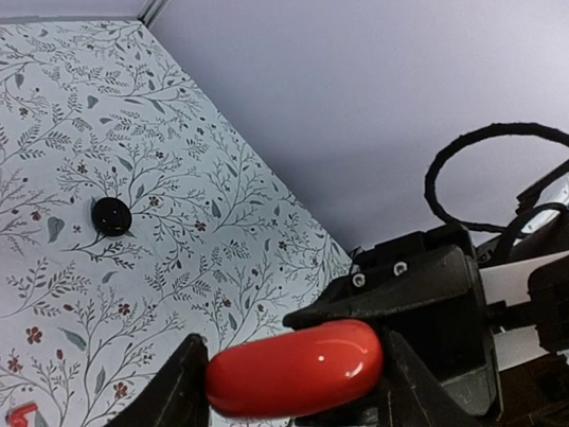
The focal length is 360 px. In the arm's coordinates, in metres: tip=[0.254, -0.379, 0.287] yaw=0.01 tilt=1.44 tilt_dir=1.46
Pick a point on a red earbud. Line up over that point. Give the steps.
Red earbud: pixel (302, 373)
Spot straight below the gripper: (292, 350)
Gap right in the image ~ -0.012 m (as if seen from straight overhead; perspective puts the point's pixel right of the landing spot)
Gap up in the image ~ -0.016 m
Image right, in the arm's axes = (cos(yaw), sin(yaw)) = (cos(0.01), sin(0.01)) = (1.000, 0.010)
Image up, in the arm's axes = (-sin(yaw), cos(yaw)) = (-0.010, 1.000)
Move = gap right * image right + gap up * image up = -0.012 * (1.000, 0.010) + (-0.016) * (-0.010, 1.000) = (-0.012, -0.016) m
New position = tip + move = (0.254, -0.379) + (-0.012, -0.016) = (0.242, -0.395) m
Length of the move = sqrt((-0.012)**2 + (-0.016)**2) = 0.02000 m
Lined up before the move (within 0.02 m)? 0.02000 >= 0.02, so no
